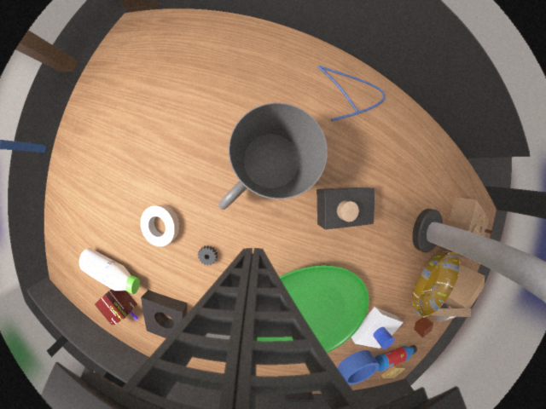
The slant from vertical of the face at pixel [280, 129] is 6°.
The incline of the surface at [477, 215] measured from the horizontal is 3°.
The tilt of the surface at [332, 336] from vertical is 74°.
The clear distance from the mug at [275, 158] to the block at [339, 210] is 1.3 inches.
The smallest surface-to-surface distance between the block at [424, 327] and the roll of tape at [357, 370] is 5.8 inches.
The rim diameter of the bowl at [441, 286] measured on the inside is 6.1 inches.
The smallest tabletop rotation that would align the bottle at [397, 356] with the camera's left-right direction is 5°.
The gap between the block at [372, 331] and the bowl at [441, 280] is 1.4 inches.
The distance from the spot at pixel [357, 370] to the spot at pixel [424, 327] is 8.5 inches.
